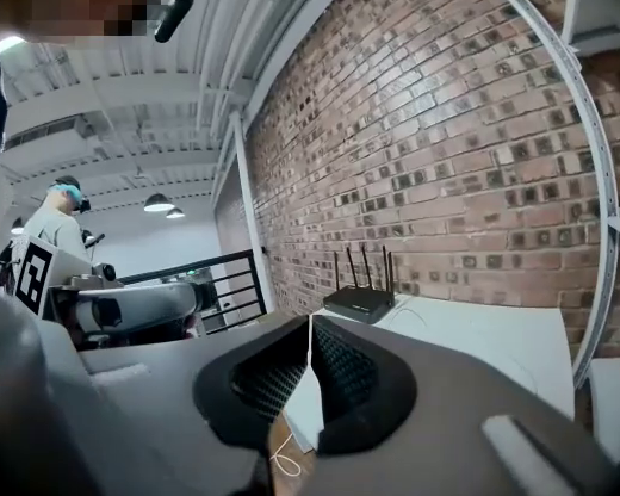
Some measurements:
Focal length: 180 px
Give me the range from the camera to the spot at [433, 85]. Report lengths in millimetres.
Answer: 369 millimetres
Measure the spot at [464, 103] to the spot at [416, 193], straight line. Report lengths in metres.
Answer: 0.335 metres
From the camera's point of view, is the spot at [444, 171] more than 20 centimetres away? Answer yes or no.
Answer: Yes
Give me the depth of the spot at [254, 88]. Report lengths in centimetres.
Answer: 146.4 centimetres
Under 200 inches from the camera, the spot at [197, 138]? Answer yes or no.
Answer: Yes
